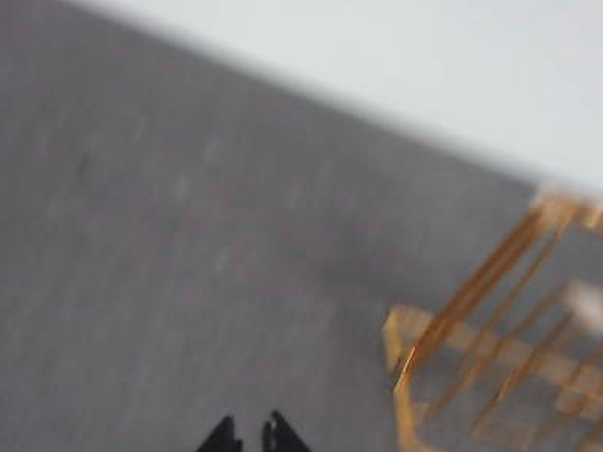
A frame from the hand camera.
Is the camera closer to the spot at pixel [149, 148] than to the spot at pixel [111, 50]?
yes
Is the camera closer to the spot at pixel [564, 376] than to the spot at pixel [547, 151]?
yes
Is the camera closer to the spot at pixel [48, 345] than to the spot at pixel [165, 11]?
yes
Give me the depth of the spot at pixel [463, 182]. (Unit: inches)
Somewhere near 31.1 in.
